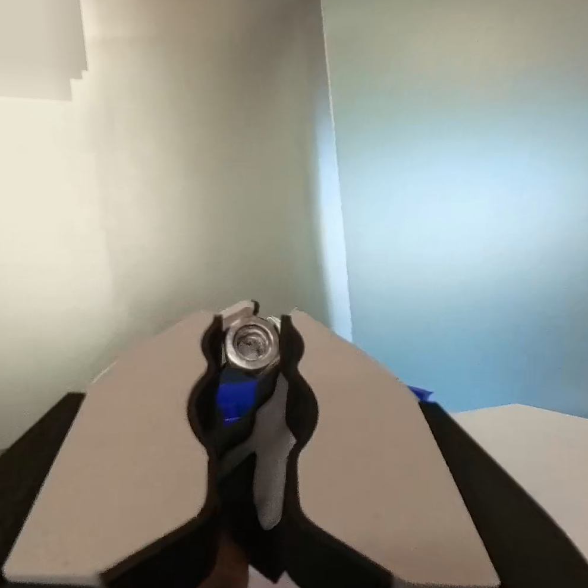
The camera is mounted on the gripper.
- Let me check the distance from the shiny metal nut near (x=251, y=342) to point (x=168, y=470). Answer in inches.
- 3 in
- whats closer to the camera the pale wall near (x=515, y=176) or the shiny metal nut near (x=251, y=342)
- the shiny metal nut
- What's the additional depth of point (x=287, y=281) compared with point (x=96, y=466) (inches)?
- 56 in
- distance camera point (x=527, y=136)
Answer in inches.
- 30 in
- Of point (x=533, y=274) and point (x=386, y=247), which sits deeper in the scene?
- point (x=386, y=247)
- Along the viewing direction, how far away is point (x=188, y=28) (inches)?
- 57 in
